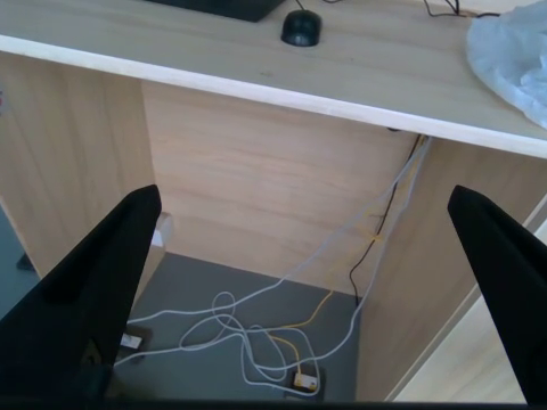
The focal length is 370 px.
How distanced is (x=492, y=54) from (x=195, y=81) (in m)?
0.341

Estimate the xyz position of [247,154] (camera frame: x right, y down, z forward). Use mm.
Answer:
(-67, -131, 979)

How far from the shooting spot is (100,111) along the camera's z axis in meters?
0.771

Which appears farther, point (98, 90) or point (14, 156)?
point (98, 90)

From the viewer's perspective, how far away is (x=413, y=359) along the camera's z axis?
2.243 feet

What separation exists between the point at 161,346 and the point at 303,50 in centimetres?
97.7

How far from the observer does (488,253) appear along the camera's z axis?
0.105m

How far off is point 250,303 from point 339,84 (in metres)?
0.955

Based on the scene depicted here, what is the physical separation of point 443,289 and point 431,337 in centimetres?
8.7

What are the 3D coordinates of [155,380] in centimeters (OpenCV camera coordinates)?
(-33.5, 50.0, 105.1)

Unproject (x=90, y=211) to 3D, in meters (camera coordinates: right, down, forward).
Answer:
(-0.402, 0.014, 0.825)

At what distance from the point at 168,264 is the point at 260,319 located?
1.247ft

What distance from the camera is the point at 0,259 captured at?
4.274 feet

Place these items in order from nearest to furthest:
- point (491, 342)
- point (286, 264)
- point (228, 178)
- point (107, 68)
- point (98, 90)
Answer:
point (107, 68) → point (491, 342) → point (98, 90) → point (228, 178) → point (286, 264)

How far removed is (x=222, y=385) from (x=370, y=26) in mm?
965

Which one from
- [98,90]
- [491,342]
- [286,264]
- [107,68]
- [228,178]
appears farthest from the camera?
[286,264]

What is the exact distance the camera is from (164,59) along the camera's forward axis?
377mm

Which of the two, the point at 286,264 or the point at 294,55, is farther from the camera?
the point at 286,264

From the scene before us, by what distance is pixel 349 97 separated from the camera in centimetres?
35.8

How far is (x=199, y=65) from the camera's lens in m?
0.377

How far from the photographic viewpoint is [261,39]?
0.462 m

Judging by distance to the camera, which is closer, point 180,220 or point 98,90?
point 98,90

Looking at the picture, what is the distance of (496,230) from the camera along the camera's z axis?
102 mm
